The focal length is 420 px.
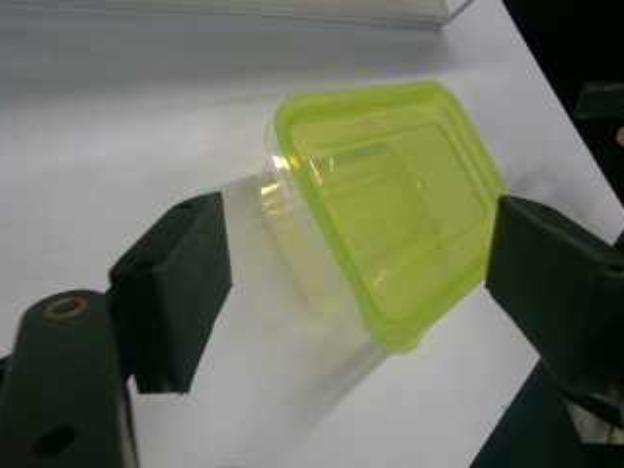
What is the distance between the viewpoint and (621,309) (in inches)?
2.84

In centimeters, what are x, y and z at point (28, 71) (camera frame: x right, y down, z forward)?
(-10.9, -6.3, 16.7)

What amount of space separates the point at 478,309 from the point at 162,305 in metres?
0.25

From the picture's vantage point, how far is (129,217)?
0.17 meters

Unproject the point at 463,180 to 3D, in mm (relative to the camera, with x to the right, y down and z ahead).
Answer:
(88, -31, 241)

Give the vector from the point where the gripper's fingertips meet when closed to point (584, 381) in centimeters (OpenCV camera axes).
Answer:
(3.7, 2.6, -3.3)

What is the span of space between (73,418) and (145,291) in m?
0.03

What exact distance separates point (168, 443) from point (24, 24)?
0.558ft

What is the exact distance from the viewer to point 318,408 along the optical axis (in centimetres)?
18.5

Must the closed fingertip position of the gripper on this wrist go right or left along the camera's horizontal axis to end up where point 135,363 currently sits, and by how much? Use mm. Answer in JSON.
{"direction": "left", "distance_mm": 47}

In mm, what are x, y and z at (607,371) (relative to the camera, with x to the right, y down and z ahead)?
(55, 26, 76)

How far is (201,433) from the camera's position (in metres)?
0.15

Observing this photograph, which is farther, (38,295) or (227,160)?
(227,160)

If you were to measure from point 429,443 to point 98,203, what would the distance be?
0.19m

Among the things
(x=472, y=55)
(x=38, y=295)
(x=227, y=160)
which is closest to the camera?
(x=38, y=295)

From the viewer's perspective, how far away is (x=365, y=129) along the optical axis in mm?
209

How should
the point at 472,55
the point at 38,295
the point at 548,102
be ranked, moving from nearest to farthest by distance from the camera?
1. the point at 38,295
2. the point at 472,55
3. the point at 548,102

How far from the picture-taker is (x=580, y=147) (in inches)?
20.62

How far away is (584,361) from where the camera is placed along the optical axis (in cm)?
7.7

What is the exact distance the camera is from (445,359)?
0.795 ft

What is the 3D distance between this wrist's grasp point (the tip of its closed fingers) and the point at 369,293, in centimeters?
5.6

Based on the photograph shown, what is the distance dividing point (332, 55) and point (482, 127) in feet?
0.57

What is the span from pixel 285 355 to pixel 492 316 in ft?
0.55

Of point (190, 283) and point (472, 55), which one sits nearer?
point (190, 283)

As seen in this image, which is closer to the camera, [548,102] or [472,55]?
[472,55]

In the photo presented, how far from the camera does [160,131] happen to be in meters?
0.19

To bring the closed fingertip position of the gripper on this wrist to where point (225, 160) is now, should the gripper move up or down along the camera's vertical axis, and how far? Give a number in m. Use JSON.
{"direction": "up", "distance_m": 0.037}
